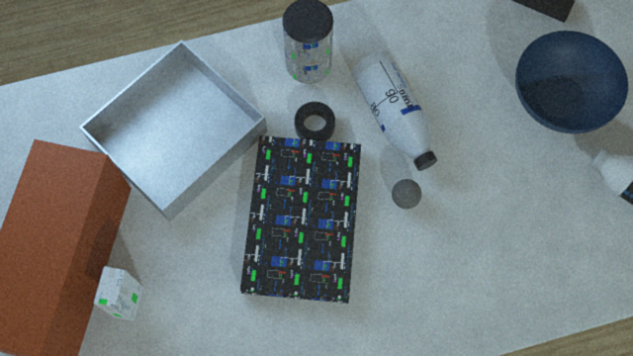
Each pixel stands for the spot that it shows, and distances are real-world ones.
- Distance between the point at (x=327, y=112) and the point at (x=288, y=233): 18.2 cm
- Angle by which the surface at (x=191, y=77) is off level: 0 deg
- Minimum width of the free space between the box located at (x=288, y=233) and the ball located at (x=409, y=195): 4.5 cm
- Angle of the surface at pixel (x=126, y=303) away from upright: 0 deg
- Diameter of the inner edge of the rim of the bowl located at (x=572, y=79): 14.7 cm
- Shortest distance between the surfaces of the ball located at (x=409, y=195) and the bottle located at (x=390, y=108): 1.5 cm
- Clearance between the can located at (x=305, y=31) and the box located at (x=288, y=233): 9.4 cm
